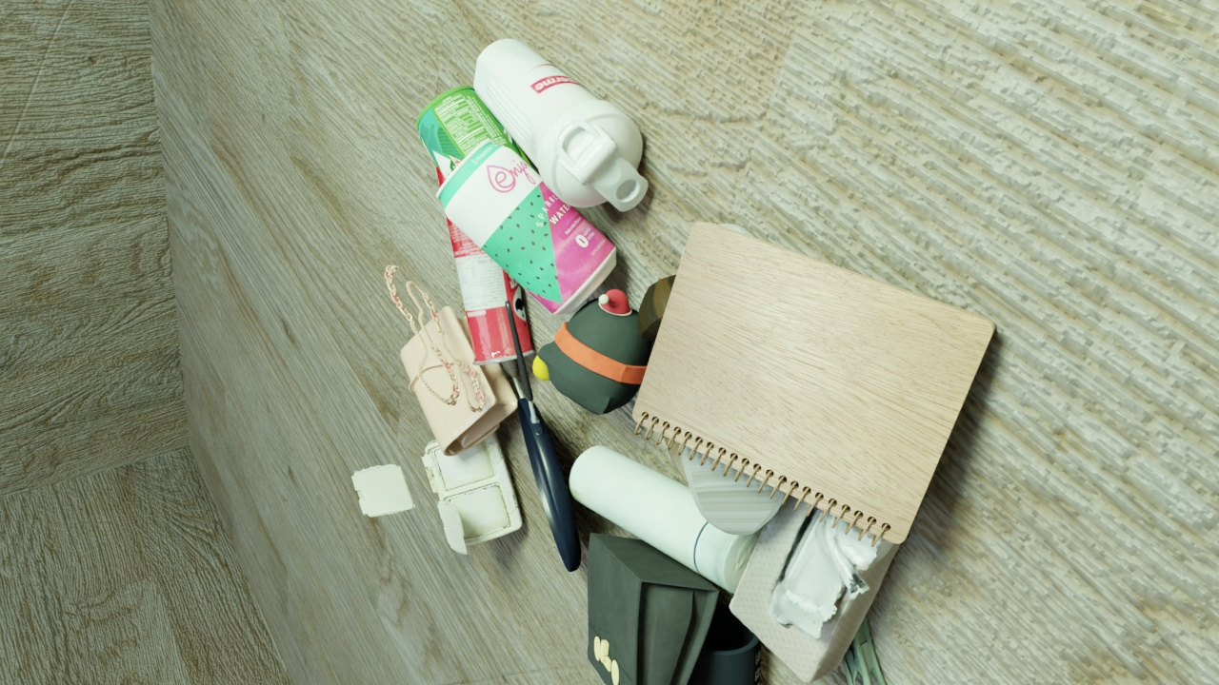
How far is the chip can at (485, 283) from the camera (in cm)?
99.9
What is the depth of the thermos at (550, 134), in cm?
81.3
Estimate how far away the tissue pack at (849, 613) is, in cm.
66.2
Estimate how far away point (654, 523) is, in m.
0.794
